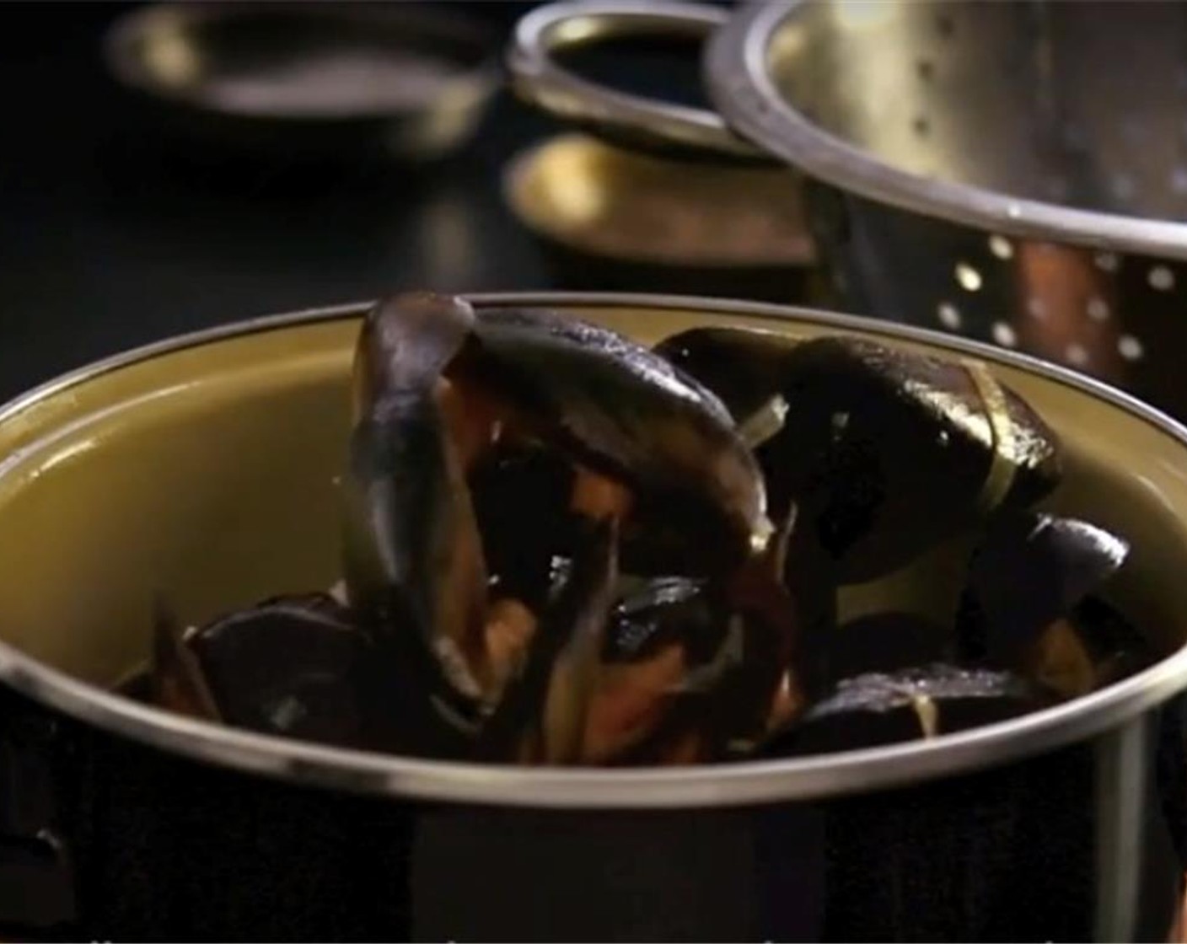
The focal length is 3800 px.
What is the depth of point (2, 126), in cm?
136.7
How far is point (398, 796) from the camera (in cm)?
54.7
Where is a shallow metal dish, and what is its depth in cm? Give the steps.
Location: (660, 220)
Opposite edges: (503, 189), (809, 250)
Span in the image = √((809 − 503)² + (250 − 189)²) = 312 px
Actual span ≈ 9.7 cm
Depth = focal length × actual span / span in the image = 3800 × 9.7 / 312 = 118.1 cm
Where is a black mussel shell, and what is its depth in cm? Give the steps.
Location: (415, 496)
Opposite edges: (396, 296), (436, 688)
Span in the image = √((436 − 396)² + (688 − 296)²) = 394 px
Actual span ≈ 6.2 cm
Depth = focal length × actual span / span in the image = 3800 × 6.2 / 394 = 59.8 cm
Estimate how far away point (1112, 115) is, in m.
1.086
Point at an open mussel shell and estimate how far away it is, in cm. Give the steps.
Location: (878, 439)
Opposite edges: (660, 347), (1041, 496)
Span in the image = √((1041 − 660)² + (496 − 347)²) = 409 px
Actual span ≈ 7.0 cm
Depth = focal length × actual span / span in the image = 3800 × 7.0 / 409 = 65.0 cm
